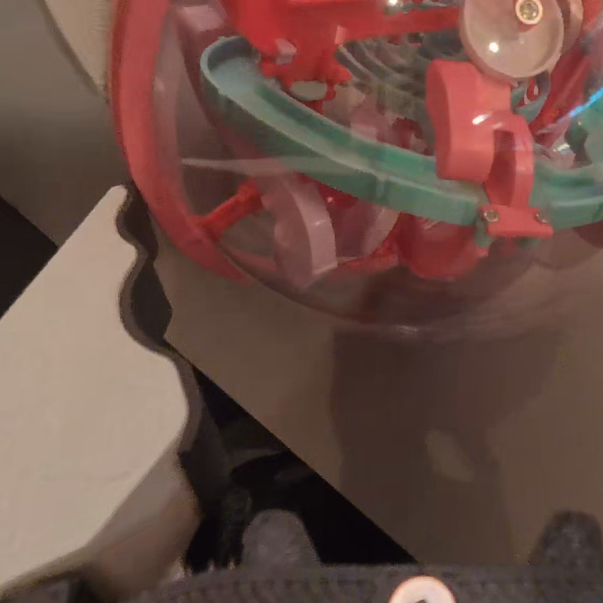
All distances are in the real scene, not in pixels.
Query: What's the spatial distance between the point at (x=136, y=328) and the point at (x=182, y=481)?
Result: about 0.026m
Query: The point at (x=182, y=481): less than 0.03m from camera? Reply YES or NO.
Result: NO
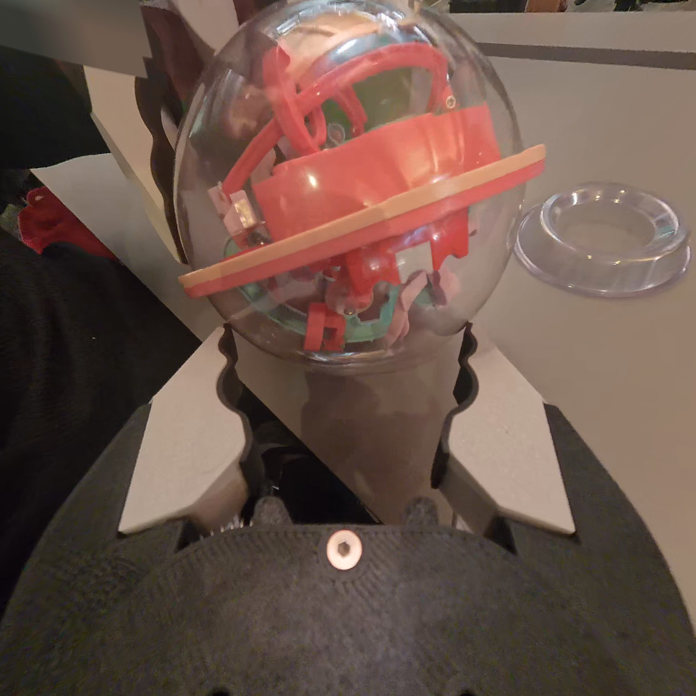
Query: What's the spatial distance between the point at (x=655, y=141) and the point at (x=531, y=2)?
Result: about 2.770m
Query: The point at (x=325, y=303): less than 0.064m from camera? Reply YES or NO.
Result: NO
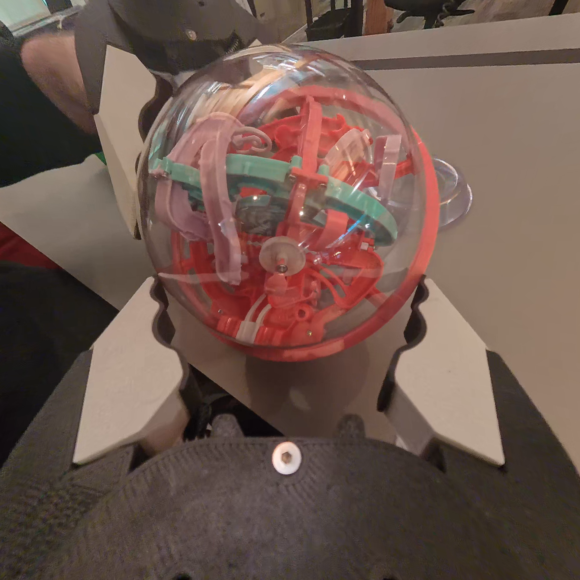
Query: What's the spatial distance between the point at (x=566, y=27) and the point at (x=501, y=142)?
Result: about 0.331m
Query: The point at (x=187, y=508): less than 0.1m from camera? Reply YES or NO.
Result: YES
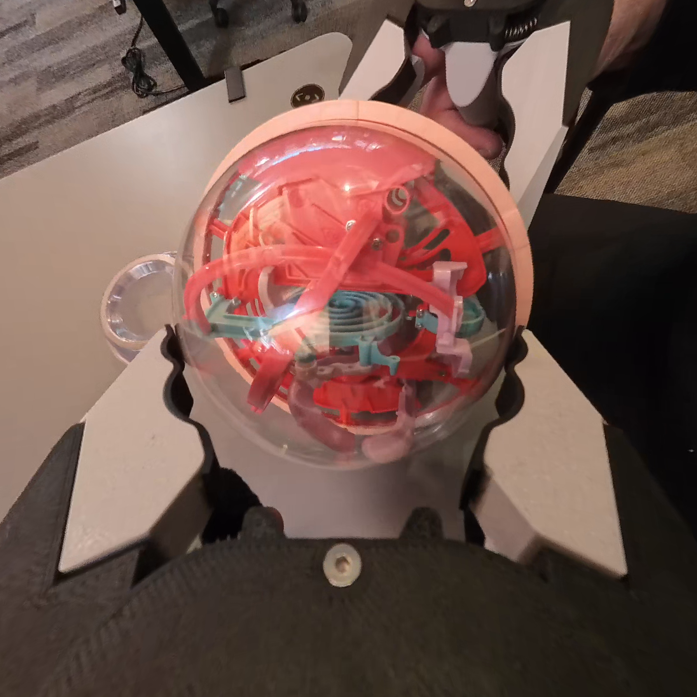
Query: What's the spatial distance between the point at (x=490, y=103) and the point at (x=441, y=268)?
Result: about 0.144m
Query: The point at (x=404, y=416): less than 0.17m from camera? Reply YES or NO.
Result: YES
